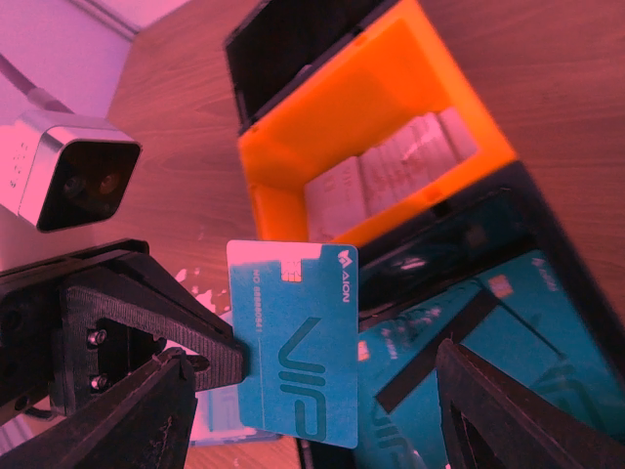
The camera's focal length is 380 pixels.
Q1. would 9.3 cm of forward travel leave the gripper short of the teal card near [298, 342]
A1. No.

